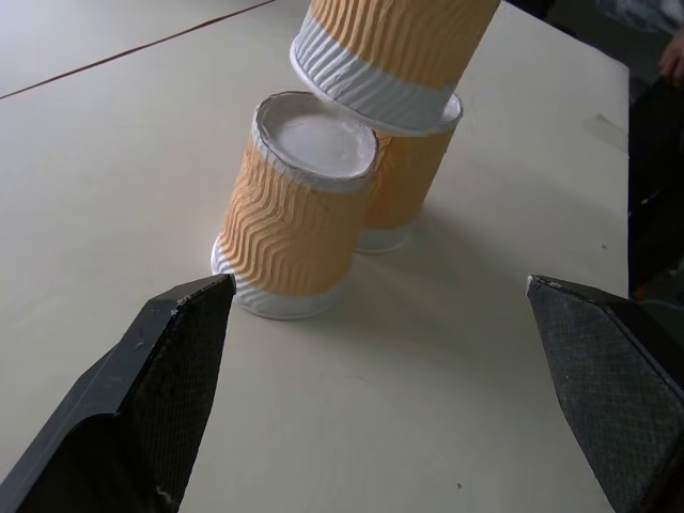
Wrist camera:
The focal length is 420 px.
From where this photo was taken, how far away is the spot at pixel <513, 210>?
approximately 32.7 cm
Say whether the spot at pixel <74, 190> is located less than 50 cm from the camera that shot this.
yes
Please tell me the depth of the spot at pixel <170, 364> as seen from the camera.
approximately 6.7 cm
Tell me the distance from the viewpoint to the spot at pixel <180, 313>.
approximately 7.1 cm
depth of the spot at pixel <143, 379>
approximately 6.0 cm
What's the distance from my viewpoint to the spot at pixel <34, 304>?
approximately 18.1 cm
